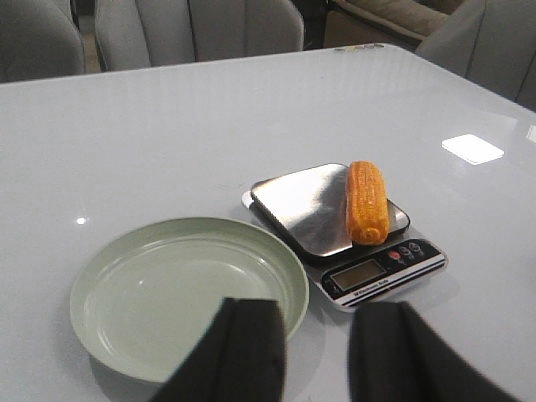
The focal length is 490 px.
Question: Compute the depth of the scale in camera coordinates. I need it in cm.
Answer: 52.5

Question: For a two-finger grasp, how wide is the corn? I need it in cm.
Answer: 3.9

